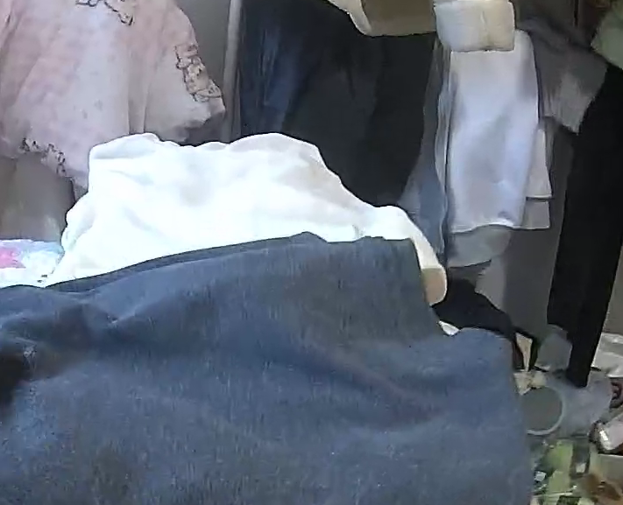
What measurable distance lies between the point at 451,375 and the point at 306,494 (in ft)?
0.292

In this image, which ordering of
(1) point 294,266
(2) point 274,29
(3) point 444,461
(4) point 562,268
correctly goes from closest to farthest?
1. (3) point 444,461
2. (1) point 294,266
3. (2) point 274,29
4. (4) point 562,268

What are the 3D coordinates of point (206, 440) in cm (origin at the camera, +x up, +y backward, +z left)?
(-7.2, -24.1, 4.0)

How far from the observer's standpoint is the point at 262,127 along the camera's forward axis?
1074mm

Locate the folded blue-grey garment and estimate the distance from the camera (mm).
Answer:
(255,411), 266 mm

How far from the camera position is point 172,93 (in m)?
1.017

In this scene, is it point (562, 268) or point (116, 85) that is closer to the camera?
point (116, 85)

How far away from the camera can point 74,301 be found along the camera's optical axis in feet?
1.039

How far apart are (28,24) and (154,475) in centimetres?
91.6

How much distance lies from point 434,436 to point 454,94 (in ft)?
3.116

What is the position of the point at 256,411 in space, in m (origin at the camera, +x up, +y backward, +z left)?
(-0.066, -0.266, 0.023)

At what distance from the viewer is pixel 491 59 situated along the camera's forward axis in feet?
3.553

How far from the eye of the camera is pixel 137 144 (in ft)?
2.468

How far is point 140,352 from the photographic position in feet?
0.963

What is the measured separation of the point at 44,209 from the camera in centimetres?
101.3

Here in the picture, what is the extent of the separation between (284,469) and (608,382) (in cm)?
129.2

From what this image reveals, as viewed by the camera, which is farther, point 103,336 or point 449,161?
point 449,161

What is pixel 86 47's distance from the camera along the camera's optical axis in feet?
3.079
